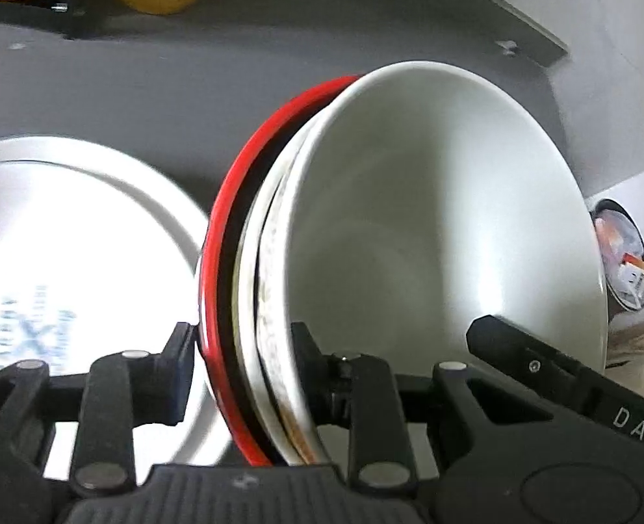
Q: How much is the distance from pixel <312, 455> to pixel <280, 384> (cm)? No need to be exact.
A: approx 2 cm
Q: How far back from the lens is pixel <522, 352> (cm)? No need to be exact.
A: It's roughly 18 cm from the lens.
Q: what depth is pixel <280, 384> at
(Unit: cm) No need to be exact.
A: Roughly 11 cm from the viewpoint.
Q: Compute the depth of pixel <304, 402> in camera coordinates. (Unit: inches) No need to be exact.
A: Roughly 4 in.
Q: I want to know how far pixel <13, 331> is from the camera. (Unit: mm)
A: That's 225 mm.
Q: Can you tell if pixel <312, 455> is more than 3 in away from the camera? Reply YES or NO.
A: YES.
